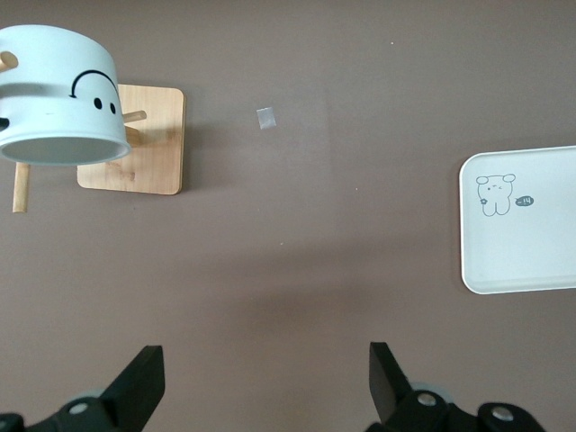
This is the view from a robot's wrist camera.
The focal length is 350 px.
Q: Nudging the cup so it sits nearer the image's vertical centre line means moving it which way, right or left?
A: Right.
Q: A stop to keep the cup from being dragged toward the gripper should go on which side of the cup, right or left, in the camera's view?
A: Right.
